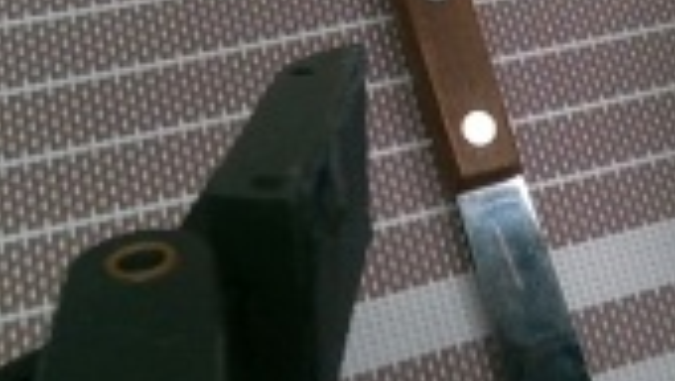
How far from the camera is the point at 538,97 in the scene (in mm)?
163

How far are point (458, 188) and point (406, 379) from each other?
0.034m

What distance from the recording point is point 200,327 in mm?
68

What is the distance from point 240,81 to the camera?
16.2 cm

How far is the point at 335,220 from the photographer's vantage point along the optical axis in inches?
3.45

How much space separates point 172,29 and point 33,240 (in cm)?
4.4

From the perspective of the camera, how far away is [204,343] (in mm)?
67

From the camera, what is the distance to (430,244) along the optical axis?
0.511ft

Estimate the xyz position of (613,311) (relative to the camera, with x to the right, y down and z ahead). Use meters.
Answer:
(0.050, 0.022, 0.153)

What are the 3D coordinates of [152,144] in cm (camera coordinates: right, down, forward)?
(-3.2, -0.9, 15.9)

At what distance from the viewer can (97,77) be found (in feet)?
0.532

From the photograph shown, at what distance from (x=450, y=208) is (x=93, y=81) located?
6.9 cm

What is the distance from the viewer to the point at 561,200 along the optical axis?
0.158m

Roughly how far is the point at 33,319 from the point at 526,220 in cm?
8.5

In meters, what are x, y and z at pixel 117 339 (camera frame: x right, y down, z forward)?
(-0.016, 0.011, 0.068)

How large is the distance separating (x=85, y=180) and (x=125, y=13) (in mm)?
32

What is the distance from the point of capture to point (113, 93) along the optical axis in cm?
16.2
